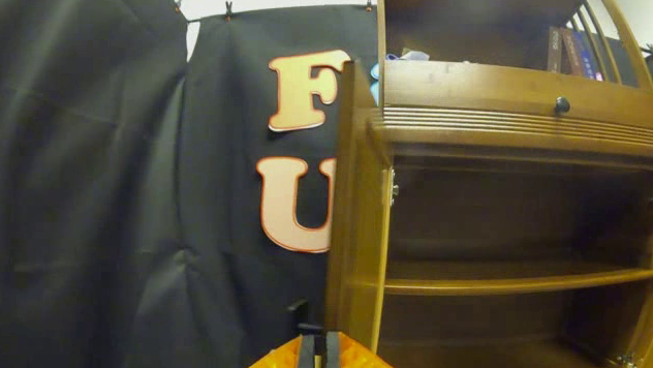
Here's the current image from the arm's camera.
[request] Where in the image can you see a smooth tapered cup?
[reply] Smooth tapered cup not visible
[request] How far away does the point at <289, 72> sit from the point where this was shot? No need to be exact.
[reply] About 42 inches
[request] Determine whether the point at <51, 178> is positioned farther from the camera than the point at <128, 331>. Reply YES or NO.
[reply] NO
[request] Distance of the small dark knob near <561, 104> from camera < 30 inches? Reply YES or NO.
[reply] YES
